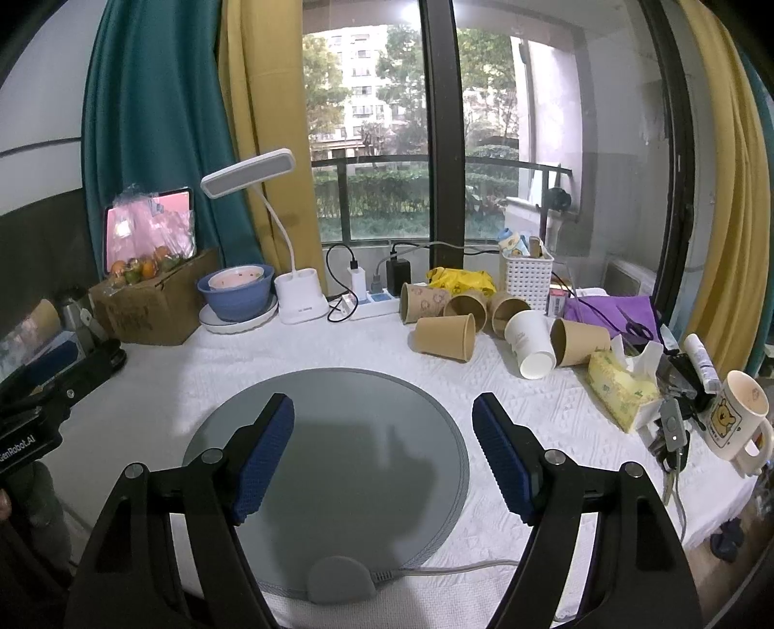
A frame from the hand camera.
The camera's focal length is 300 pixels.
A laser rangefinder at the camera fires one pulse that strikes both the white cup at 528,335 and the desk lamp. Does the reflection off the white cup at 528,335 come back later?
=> no
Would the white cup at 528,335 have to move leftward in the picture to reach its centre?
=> yes
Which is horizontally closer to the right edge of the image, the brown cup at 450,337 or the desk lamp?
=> the brown cup
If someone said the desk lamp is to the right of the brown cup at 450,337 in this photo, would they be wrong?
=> yes
